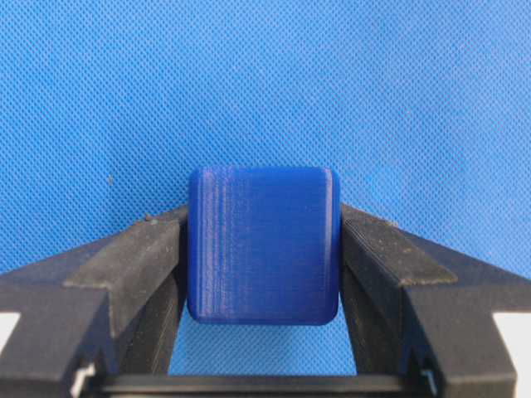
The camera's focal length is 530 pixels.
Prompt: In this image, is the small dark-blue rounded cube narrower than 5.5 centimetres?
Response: Yes

